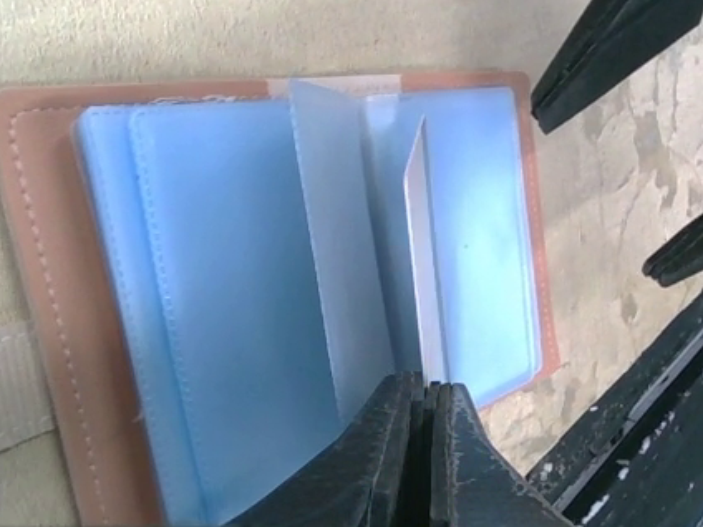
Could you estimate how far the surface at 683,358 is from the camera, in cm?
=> The surface at 683,358 sits about 33.1 cm away.
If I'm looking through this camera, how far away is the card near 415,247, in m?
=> Around 0.166 m.
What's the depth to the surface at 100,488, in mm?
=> Somewhere near 153 mm.
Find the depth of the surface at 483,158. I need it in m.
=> Approximately 0.213 m.
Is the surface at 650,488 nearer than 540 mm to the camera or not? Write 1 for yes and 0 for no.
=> 1
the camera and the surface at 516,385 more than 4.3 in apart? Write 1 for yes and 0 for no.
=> 1
